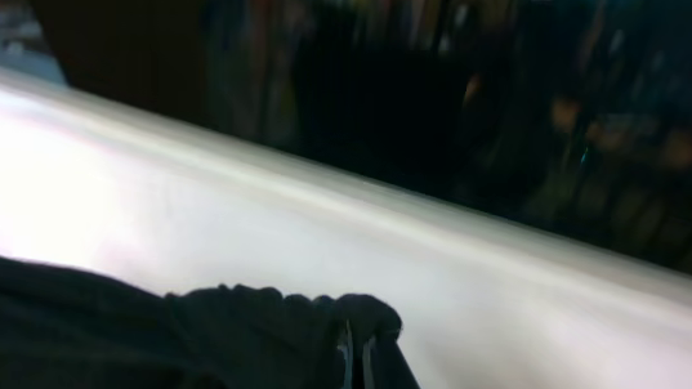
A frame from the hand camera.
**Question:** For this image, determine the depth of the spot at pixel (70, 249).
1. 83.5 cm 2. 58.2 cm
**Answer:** 2

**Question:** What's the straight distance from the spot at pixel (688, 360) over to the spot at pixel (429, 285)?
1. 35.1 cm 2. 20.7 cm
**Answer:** 2

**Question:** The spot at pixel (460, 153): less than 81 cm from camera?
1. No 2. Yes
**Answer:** 2

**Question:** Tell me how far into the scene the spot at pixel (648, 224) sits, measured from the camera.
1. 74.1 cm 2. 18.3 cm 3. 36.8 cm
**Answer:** 3

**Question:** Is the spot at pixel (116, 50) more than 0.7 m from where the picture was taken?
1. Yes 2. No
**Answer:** 2

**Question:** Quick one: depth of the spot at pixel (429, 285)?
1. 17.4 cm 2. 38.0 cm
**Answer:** 2

